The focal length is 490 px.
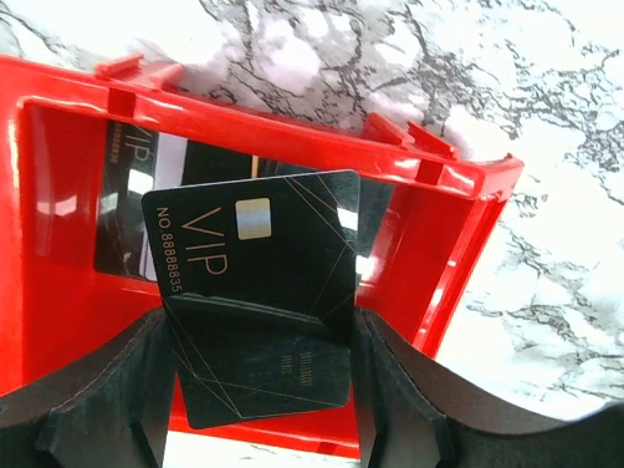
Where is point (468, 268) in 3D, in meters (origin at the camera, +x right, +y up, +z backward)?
(0.064, -0.014, -0.202)

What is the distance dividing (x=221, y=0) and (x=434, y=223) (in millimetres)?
124

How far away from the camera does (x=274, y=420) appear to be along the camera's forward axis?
18.2 cm

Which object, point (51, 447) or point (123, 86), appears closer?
point (51, 447)

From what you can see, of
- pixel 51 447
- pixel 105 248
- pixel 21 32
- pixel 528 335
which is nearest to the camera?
pixel 51 447

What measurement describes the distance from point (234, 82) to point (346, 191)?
103 millimetres

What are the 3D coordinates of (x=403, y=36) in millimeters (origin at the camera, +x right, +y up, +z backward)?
(37, 81, -205)

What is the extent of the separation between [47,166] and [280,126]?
79mm

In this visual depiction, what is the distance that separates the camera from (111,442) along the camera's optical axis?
0.266ft

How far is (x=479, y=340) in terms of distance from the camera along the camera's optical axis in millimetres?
271

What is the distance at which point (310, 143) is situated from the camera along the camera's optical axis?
13.9 cm

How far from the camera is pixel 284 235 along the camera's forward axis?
0.129 metres

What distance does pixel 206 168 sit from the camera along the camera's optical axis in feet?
0.690

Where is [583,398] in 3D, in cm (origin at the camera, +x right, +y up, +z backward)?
(16.5, -10.0, -29.7)

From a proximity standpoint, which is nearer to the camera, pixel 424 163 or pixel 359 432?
pixel 359 432

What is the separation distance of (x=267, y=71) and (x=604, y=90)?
14.8cm

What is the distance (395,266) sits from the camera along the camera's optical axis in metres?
0.237

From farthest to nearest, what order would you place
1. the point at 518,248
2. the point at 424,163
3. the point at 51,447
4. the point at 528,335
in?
the point at 528,335, the point at 518,248, the point at 424,163, the point at 51,447

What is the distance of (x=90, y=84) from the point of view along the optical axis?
4.99 inches

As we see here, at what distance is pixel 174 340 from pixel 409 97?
0.478ft

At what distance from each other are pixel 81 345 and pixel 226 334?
0.313 ft

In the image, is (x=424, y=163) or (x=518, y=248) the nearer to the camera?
(x=424, y=163)

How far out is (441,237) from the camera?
20.4 centimetres
